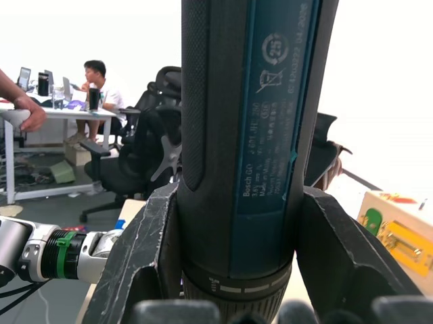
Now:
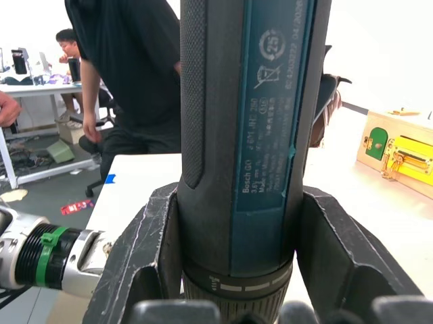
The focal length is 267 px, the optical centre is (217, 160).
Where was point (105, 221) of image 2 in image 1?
hidden
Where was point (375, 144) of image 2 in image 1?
[370, 224]
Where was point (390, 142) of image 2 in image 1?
[384, 225]
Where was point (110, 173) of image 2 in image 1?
[120, 217]
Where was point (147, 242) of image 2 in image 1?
on the gripper
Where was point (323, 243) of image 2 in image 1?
on the gripper
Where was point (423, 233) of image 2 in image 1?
out of view
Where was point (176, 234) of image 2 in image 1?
on the gripper
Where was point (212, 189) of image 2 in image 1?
on the gripper
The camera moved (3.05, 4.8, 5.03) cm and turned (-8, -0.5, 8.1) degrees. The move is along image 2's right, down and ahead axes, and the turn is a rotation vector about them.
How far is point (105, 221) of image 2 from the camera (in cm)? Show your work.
Match in image 1: hidden, so can't triangulate
Depth by eye ≈ 42.3 cm
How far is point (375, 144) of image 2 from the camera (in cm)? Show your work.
Match in image 1: (370, 224)
Lens distortion: small
Without the rotation = (370, 224) rotated by (8, 0.5, -8.1) degrees = (375, 164)
Parallax in y = 164 - 144 = 20 px
Pixels from centre = 164 - 160 = 4 px
Depth = (focal length × move down - pixels from centre × move ahead) / parallax = (267 × 4.8 - 4 × 5.03) / 20 = (1281.6 - 20.12) / 20 = 1261.48 / 20 = 63.1 cm
